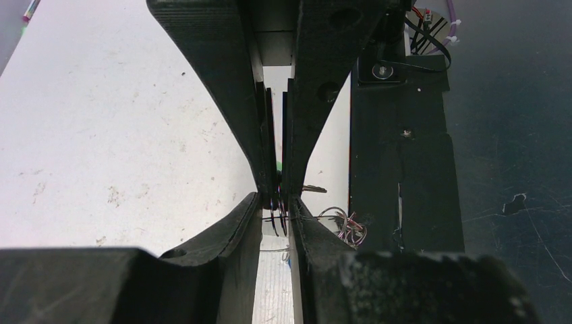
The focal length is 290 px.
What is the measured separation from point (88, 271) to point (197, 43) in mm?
67

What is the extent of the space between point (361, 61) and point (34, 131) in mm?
586

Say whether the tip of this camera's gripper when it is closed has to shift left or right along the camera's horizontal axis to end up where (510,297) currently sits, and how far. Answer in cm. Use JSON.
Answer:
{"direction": "right", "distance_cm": 2.9}

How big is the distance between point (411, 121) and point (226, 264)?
389 millimetres

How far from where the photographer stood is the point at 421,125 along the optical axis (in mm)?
398

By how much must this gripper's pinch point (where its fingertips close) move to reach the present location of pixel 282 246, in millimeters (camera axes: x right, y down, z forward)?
(2, 87, 224)

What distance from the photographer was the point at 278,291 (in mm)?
355

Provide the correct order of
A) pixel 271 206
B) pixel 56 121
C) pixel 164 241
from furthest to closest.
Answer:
pixel 56 121 → pixel 164 241 → pixel 271 206

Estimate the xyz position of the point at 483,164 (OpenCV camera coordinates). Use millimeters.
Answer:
(254, -2, 367)

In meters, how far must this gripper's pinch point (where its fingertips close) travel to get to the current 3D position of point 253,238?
0.029

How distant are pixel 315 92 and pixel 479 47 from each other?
45.5 centimetres

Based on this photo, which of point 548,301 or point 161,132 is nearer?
point 548,301

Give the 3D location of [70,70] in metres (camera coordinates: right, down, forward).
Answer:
(-0.421, -0.187, 0.567)

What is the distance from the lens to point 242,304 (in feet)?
0.326

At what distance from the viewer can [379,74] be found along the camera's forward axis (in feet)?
1.420

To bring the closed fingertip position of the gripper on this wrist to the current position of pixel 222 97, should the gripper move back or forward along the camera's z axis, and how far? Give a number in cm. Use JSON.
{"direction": "back", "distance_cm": 4.6}

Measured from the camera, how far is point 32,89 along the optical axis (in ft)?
1.861

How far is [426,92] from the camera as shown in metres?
0.414

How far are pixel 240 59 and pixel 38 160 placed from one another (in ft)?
1.909

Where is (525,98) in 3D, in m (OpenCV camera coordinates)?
(0.327, -0.091, 0.390)

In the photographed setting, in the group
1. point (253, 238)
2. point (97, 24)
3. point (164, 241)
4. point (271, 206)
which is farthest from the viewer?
point (97, 24)

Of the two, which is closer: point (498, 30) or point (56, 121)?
point (498, 30)

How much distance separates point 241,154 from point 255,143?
31.5 centimetres

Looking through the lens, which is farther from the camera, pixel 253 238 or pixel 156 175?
pixel 156 175

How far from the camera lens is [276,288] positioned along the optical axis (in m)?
0.356

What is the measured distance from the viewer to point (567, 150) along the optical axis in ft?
1.173

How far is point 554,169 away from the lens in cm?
35.2
